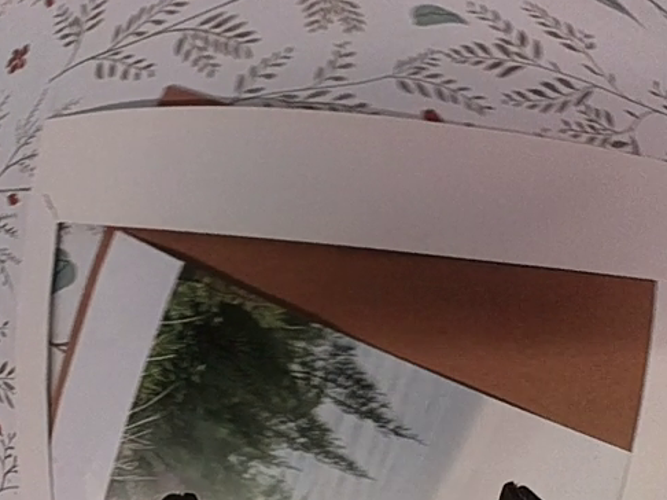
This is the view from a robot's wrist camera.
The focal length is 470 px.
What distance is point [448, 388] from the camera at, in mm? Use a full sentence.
The estimated depth of point [448, 388] from the camera is 162 millimetres.
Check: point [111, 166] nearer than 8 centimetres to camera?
No.
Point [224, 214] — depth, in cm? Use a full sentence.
Measured from the camera, point [224, 214] is 17.6 centimetres away.
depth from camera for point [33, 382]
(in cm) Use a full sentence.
Measured from the camera, point [33, 382] is 18.2 centimetres away.
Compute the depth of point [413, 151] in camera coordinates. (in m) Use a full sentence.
Point [413, 151] sits 0.171 metres from the camera.
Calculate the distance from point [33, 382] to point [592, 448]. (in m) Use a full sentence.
The vector from point [33, 382] to point [592, 448] has a length of 0.245 metres.
